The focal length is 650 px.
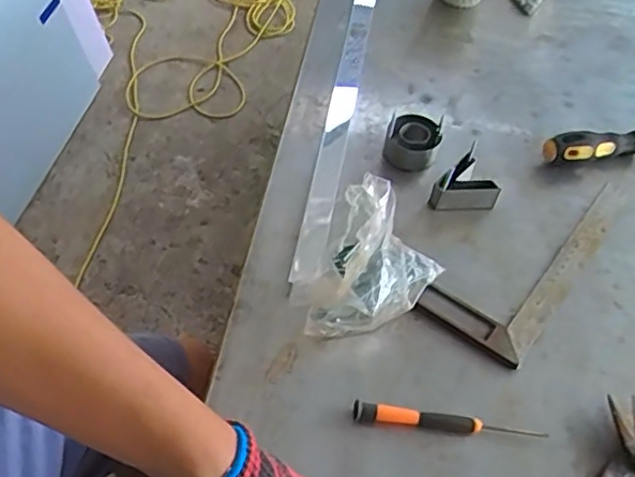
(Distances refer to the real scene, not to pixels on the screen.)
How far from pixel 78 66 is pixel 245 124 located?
18.39 inches

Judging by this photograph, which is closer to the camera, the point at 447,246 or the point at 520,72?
the point at 447,246

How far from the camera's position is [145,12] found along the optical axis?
206.8cm

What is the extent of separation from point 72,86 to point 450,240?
4.626 ft

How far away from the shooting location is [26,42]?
1603 millimetres

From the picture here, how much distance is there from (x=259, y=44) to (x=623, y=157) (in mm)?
1527

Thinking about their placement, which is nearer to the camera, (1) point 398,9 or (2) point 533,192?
(2) point 533,192

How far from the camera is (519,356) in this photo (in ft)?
1.739

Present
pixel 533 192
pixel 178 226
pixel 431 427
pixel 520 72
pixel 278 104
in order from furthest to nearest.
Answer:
pixel 278 104 → pixel 178 226 → pixel 520 72 → pixel 533 192 → pixel 431 427

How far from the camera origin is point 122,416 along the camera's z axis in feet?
1.029

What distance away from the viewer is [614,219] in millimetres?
637

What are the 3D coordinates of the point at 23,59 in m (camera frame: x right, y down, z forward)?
(-0.728, -0.441, 1.604)

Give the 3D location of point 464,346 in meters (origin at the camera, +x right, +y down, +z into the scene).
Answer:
(0.121, 0.089, 0.539)

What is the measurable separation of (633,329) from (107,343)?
0.448 meters

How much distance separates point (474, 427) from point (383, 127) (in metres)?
0.326

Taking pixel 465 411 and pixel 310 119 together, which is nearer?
pixel 465 411

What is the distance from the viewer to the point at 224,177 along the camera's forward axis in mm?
1655

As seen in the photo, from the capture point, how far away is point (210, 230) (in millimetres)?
1552

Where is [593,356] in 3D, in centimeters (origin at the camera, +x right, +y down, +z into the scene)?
(22.7, 9.7, 54.1)

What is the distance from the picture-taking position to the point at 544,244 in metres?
0.619

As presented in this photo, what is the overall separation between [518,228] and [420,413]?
0.229 metres

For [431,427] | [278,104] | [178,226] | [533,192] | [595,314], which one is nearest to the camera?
[431,427]

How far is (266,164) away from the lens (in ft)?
5.498
